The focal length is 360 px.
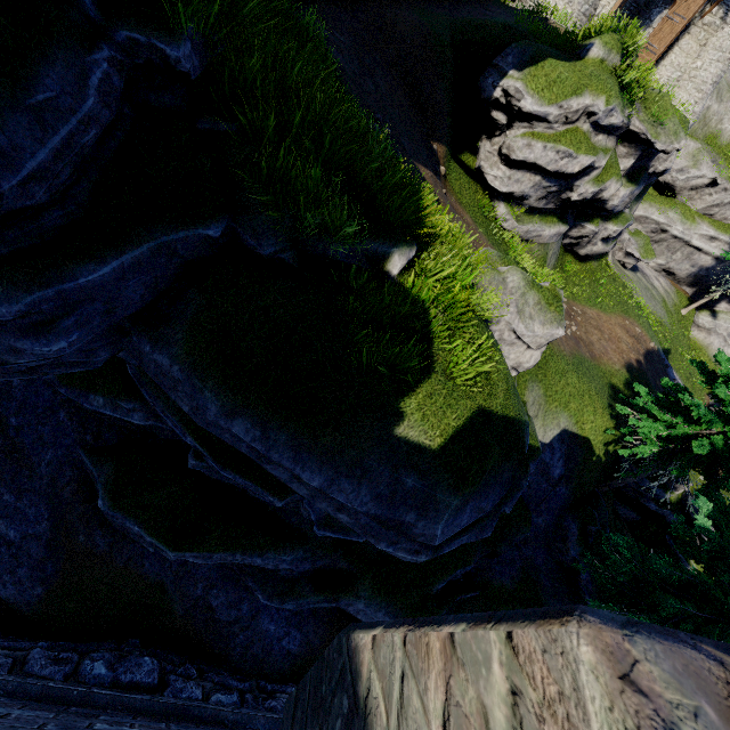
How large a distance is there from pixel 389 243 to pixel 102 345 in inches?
175

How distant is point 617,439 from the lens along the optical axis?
583 inches

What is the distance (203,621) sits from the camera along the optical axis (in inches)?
373

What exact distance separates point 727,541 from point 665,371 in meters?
17.1

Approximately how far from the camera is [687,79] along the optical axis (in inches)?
847

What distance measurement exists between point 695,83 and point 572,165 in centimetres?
1646

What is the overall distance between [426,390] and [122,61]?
5.36 meters

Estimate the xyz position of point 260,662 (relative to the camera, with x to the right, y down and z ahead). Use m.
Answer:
(-2.81, 8.01, 9.84)

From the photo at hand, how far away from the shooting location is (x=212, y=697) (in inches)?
316

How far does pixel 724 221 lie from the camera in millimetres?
26484

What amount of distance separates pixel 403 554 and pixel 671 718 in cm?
514

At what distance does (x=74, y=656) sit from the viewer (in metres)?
7.89

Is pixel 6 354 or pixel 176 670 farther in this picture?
pixel 176 670

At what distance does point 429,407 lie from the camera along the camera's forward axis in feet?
17.0

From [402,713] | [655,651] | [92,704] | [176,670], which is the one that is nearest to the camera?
[655,651]

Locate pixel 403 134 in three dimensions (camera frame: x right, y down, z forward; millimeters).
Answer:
(1143, -6911, 10922)

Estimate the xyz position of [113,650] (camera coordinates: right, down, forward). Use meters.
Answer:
(-5.80, 6.59, 8.41)

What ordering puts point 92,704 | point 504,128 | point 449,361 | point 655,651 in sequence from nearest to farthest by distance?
point 655,651 → point 92,704 → point 449,361 → point 504,128

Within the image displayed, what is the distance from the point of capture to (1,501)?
860 cm

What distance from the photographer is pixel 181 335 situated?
4.86 meters

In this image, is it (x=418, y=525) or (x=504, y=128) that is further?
(x=504, y=128)

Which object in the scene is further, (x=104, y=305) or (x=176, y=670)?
(x=176, y=670)

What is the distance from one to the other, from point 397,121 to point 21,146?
33.4 feet
